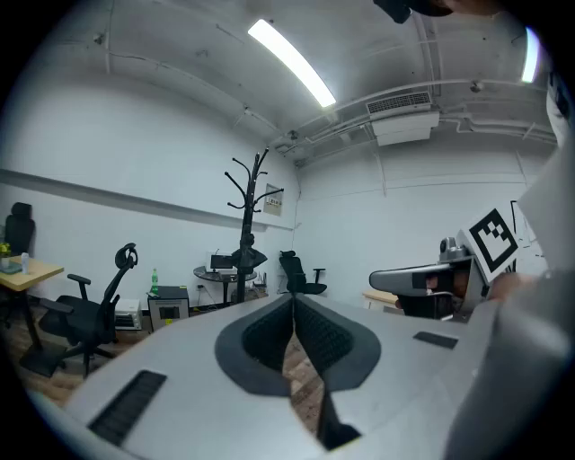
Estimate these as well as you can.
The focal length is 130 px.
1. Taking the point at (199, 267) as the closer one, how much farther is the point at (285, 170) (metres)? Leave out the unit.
1.19
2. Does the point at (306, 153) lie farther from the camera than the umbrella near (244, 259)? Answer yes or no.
Yes.
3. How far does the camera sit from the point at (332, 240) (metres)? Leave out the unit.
2.37
